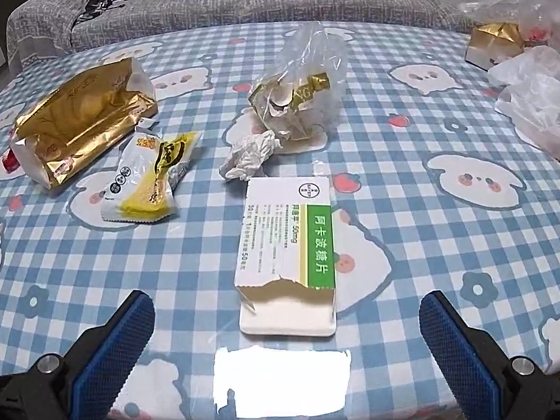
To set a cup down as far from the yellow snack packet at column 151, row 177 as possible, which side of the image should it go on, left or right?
Right

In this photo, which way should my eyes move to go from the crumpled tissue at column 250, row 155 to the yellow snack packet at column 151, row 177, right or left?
Left

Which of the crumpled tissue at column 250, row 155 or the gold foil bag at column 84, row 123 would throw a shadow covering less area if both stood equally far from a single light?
The crumpled tissue

